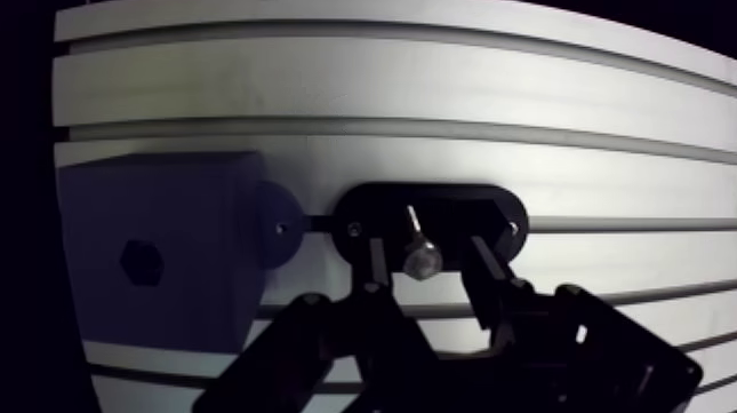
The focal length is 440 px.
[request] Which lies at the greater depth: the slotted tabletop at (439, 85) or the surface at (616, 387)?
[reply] slotted tabletop at (439, 85)
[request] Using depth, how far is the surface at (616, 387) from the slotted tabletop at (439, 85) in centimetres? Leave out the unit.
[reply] 16.5
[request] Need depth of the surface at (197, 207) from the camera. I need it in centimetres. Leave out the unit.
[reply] 14.9
